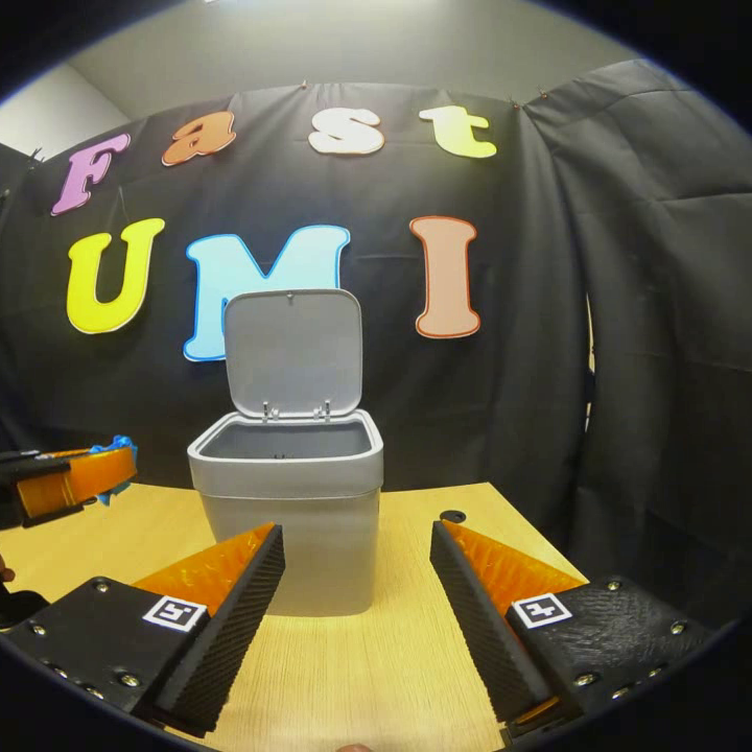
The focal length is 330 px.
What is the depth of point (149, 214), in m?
0.581
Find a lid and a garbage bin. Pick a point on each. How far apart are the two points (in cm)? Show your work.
Lid: pixel (290, 327), depth ≈ 42.9 cm
Garbage bin: pixel (257, 450), depth ≈ 46.6 cm
Offset in the image plane ≈ 20.5 cm
Depth offset = 46.6 − 42.9 = 3.7 cm
Total distance = √(offset in the image plane² + depth offset²) = √(20.5² + 3.7²) = 20.8 cm
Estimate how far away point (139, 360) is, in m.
0.627
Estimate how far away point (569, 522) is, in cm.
68.8
